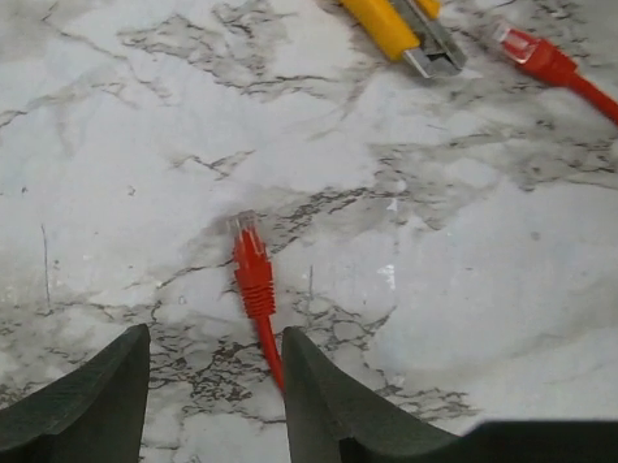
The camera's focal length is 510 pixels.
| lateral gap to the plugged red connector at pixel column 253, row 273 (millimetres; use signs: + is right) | 13 |
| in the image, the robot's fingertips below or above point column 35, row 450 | above |
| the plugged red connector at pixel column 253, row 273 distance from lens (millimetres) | 203 |
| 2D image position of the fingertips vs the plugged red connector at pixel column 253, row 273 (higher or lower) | lower |
